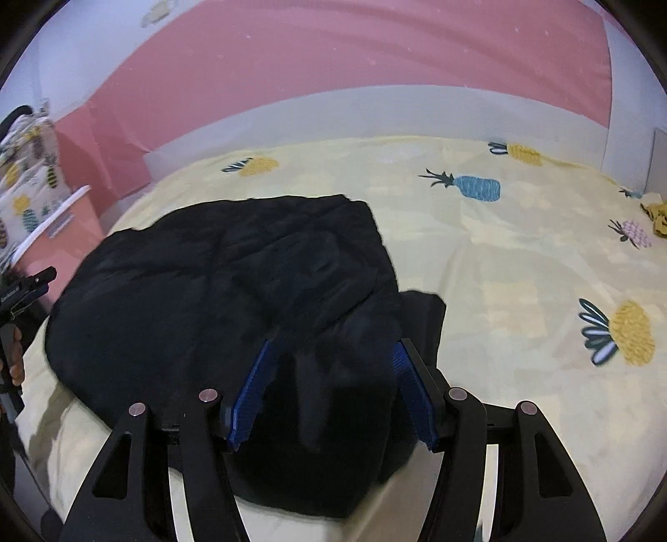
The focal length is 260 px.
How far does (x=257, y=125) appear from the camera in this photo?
2.137 ft

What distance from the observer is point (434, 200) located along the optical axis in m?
0.41

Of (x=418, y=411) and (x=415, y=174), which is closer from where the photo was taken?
(x=418, y=411)

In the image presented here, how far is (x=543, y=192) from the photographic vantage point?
0.39m

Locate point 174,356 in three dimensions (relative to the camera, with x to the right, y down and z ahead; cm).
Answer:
(-10.4, 5.0, 14.3)

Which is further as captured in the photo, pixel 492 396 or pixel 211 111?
pixel 211 111

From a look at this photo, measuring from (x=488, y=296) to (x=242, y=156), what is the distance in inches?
29.48

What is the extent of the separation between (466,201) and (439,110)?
336 mm

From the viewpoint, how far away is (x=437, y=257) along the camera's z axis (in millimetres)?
311

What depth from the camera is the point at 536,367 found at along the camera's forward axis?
17.9cm

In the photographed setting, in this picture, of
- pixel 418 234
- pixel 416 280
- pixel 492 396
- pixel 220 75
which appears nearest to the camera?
pixel 492 396

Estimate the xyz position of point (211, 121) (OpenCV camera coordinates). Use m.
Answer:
(-0.392, -0.518, 0.655)

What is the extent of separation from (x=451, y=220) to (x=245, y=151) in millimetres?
659

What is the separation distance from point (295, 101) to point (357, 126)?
0.19 meters

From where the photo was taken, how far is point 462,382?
191 millimetres

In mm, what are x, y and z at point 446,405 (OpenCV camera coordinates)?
(37, 40, 70)

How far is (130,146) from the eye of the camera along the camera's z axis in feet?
2.40

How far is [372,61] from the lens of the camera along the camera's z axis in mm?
469

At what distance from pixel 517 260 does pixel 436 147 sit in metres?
0.40

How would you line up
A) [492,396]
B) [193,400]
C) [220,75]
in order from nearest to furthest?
[193,400] → [492,396] → [220,75]

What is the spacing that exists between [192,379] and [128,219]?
0.73 meters

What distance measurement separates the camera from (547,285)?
0.798 ft

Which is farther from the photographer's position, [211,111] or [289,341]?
[211,111]
